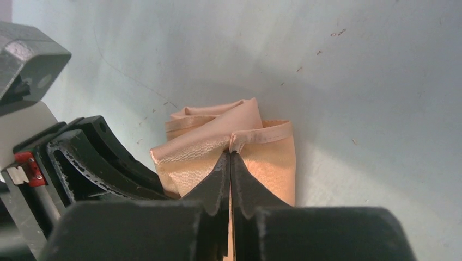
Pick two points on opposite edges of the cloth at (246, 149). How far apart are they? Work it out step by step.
Physical span ≈ 8.9 cm
Opposite edges: (163, 144), (295, 153)
Apparent span = sqrt((295 - 163)^2 + (153 - 144)^2) = 132 px
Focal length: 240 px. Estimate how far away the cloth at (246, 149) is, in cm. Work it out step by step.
Depth = focal length * physical span / apparent span = 240 * 8.9 / 132 = 16.2 cm
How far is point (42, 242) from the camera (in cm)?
12.9
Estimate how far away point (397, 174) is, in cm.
13.4
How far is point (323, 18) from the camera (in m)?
0.14
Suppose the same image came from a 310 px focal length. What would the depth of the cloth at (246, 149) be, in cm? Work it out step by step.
Depth = focal length * physical span / apparent span = 310 * 8.9 / 132 = 20.9 cm
